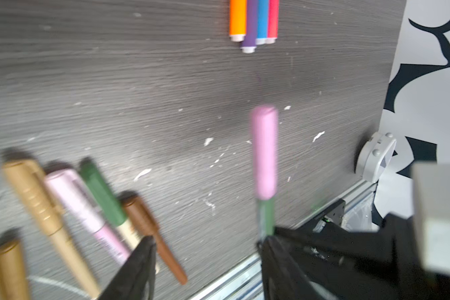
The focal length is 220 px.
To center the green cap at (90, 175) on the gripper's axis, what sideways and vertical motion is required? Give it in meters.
It's 0.087 meters to the left and 0.022 meters down.
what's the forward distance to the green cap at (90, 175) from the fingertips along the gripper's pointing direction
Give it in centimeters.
7.5 centimeters more.
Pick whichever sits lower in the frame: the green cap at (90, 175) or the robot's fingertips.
The robot's fingertips are lower in the frame.
